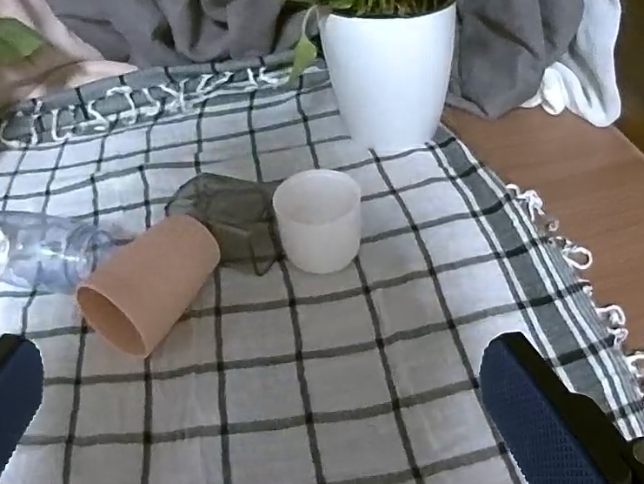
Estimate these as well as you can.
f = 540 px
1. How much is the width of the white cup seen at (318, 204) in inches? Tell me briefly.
2.5 inches
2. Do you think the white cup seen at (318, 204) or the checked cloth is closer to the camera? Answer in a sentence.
The checked cloth is the nearer one.
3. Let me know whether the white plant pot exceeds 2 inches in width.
yes
